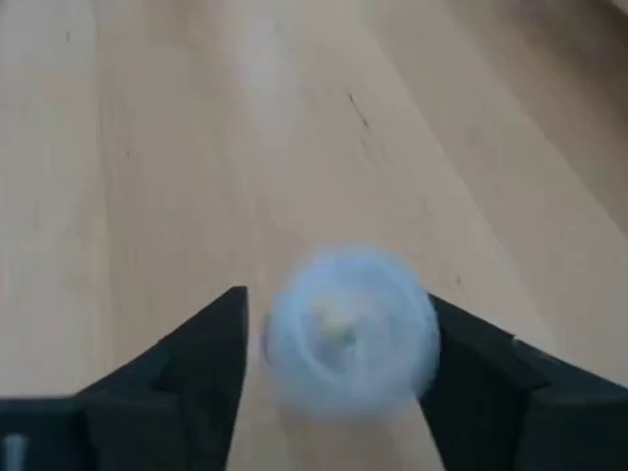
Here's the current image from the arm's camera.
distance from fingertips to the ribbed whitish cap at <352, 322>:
0.8 in
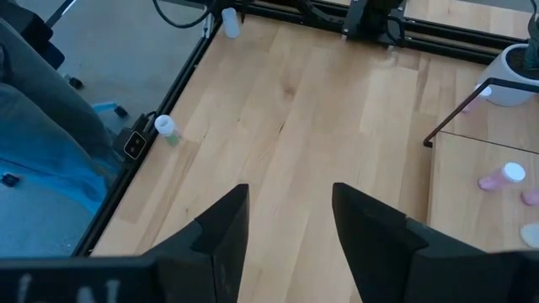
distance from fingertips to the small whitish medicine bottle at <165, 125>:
17.2 in
